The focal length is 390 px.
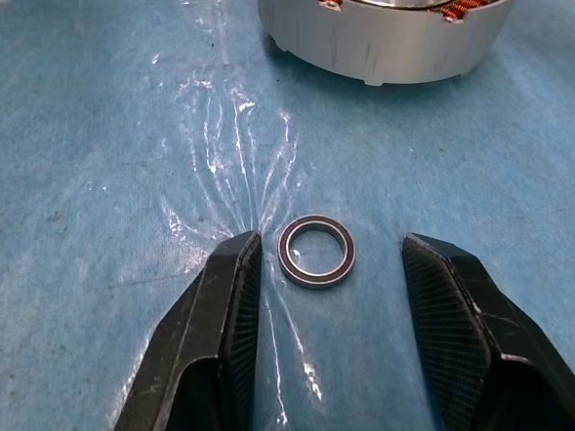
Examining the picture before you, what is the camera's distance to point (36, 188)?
0.376ft

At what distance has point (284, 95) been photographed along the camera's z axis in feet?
0.453

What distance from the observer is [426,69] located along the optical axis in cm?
12.2

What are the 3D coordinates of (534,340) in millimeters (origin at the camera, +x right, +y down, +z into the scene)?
(41, 21, 63)

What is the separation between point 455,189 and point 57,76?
14.6cm

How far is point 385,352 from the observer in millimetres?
93

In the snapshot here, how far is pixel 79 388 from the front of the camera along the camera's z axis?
87 mm

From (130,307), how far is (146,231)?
22 millimetres

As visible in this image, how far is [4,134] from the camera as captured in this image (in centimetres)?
12.5

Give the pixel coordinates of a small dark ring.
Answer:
(315, 251)

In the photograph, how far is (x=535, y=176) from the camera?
0.401 feet

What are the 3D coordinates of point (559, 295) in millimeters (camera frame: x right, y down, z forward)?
(73, 22, 102)

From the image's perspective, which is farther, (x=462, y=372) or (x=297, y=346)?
(x=297, y=346)

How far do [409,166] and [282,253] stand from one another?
5.2 centimetres

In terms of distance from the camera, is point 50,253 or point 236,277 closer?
point 236,277

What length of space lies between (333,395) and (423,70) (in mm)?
100

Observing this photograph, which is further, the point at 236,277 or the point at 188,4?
the point at 188,4

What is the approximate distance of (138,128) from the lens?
0.420ft
